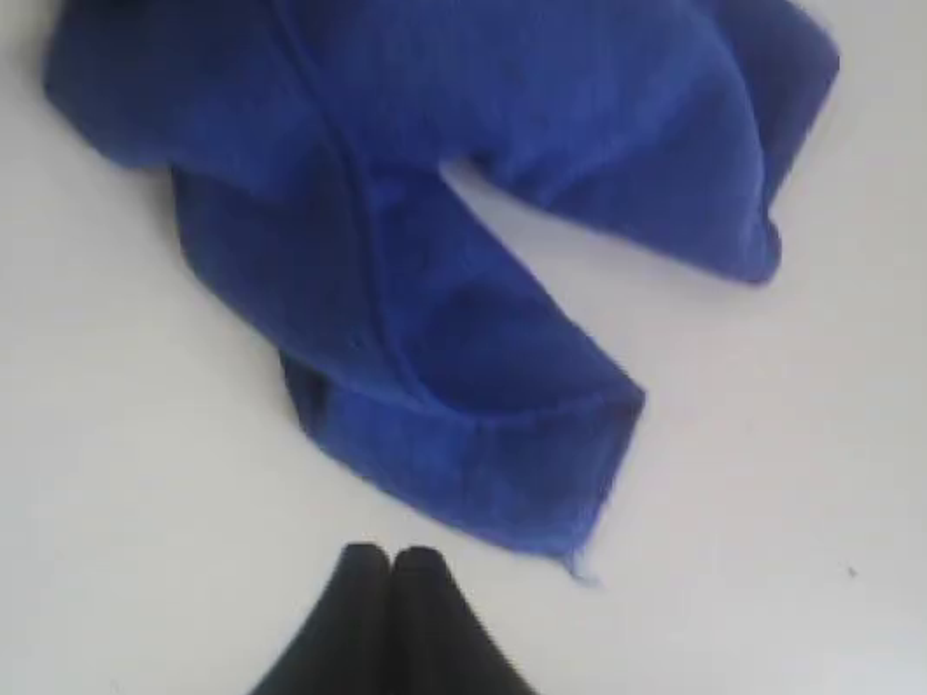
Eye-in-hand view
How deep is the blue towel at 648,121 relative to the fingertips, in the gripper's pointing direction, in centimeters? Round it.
11

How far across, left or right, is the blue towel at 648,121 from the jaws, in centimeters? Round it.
right: 6

